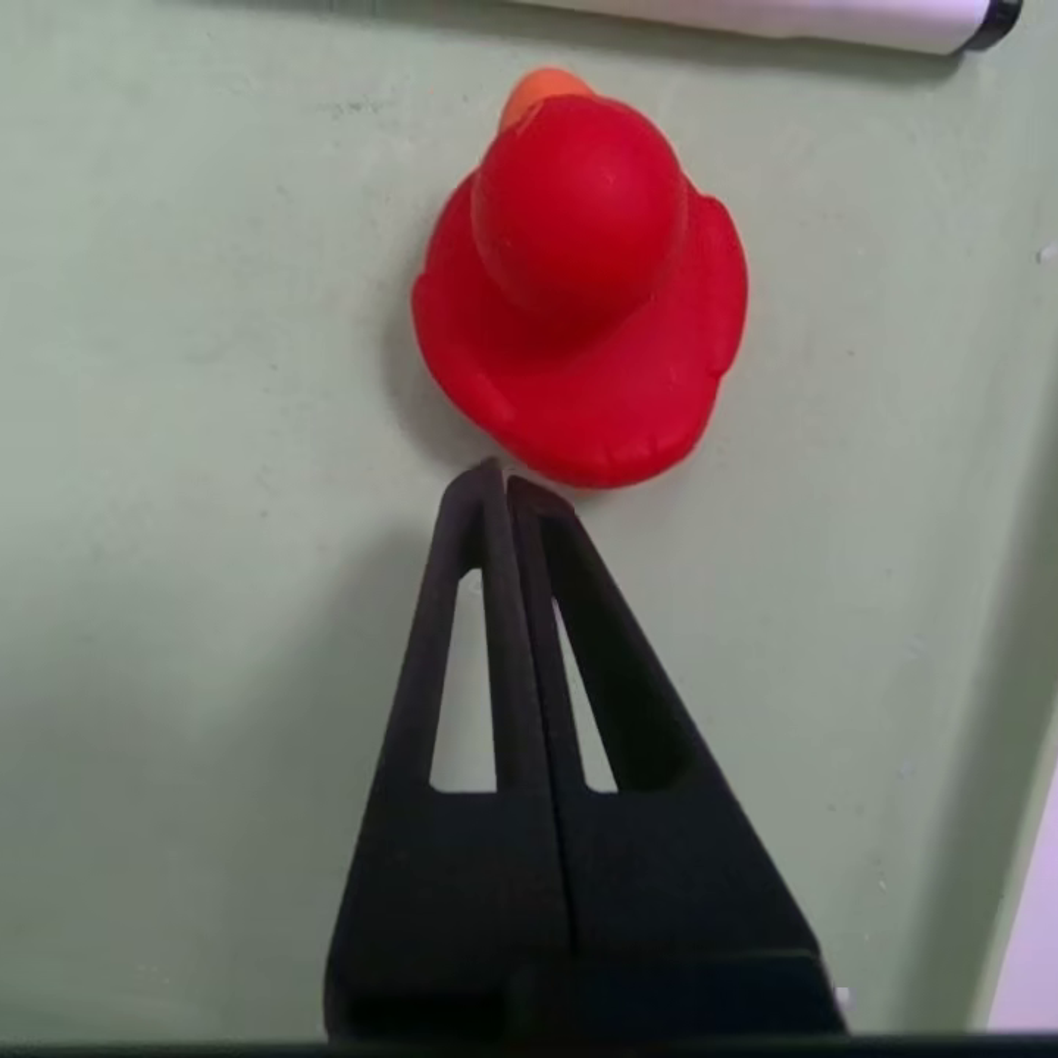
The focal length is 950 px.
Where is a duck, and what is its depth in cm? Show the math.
Location: (581, 285)
Endpoints: (502, 447), (671, 145)
Size in pixels = √((671 - 502)² + (447 - 145)²) = 346 px
Actual size ≈ 4.3 cm
Depth = focal length × actual size / size in pixels = 950 × 4.3 / 346 = 11.8 cm
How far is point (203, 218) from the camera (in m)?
0.149
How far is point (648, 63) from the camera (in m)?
0.144
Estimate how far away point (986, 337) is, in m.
0.145
